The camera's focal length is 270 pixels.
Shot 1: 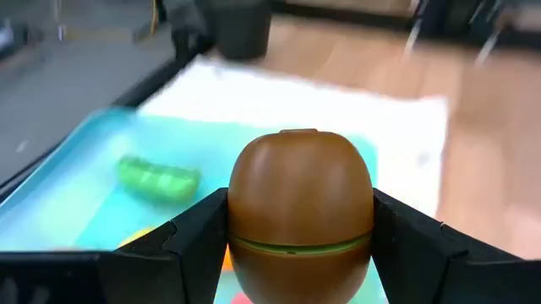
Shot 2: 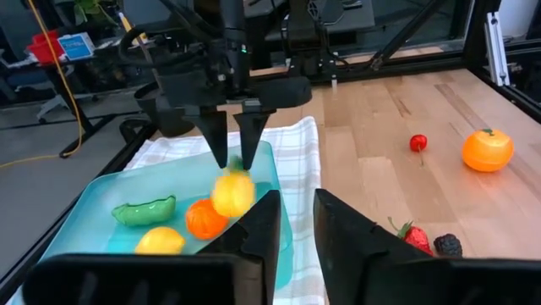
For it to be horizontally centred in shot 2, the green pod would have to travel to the right.
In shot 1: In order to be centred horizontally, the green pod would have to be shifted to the right.
